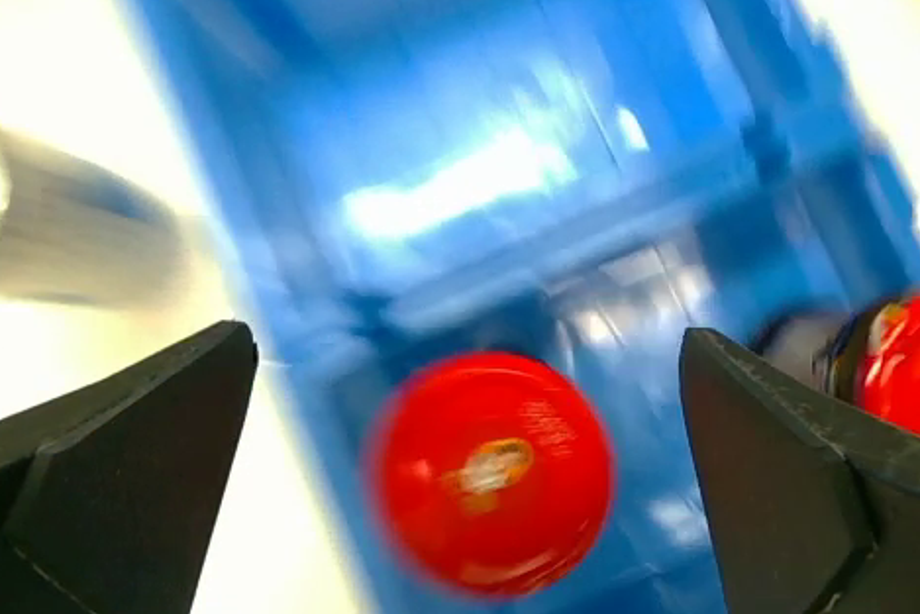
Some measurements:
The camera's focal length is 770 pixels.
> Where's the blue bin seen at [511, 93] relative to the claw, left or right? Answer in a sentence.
In the photo, the blue bin seen at [511, 93] is found to the right of the gripper.
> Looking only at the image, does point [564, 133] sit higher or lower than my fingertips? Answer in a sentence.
Point [564, 133] is higher in the image.
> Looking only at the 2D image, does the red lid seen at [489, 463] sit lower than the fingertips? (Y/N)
Y.
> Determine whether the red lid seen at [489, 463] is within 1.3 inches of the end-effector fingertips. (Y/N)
N
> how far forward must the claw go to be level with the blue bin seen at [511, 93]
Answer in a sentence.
The approach-axis offset between the TCP and the blue bin seen at [511, 93] is 8.3 inches.
